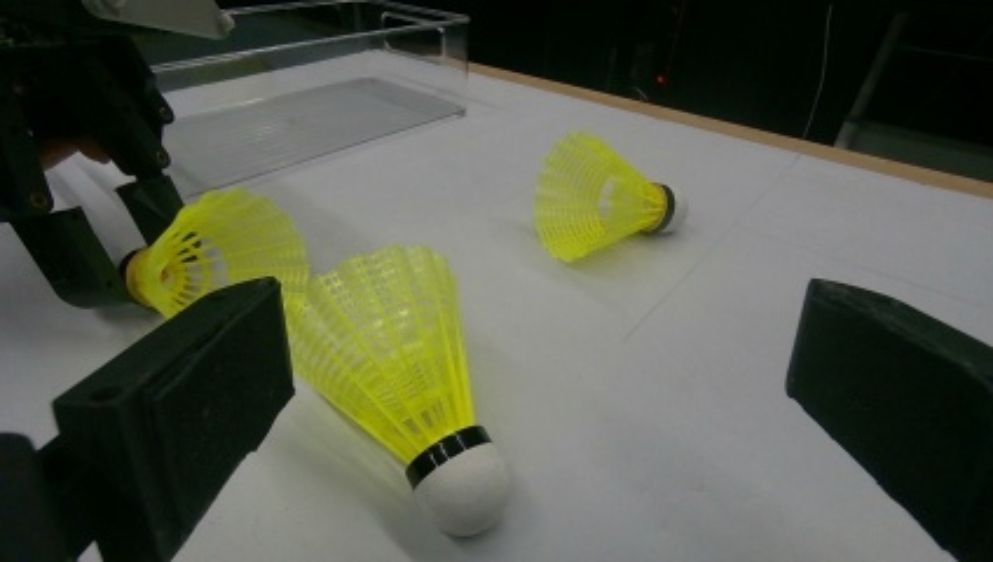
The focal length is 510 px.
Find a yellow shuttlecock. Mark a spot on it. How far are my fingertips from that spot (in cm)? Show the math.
Where the fingertips would meet: at (535, 320), depth ≈ 11.2 cm
Yellow shuttlecock: at (598, 202), depth ≈ 26.3 cm
Ahead = object depth − fingertip depth = 26.3 − 11.2 = 15.1 cm
Right of the fingertips ≈ 4.5 cm
Down from the fingertips ≈ -5.0 cm
Straight-line distance = √(ahead² + right² + down²) = √(15.1² + 4.5² + (-5.0)²) = 16.5 cm
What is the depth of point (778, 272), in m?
0.260
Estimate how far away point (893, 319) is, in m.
0.070
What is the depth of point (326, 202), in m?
0.305
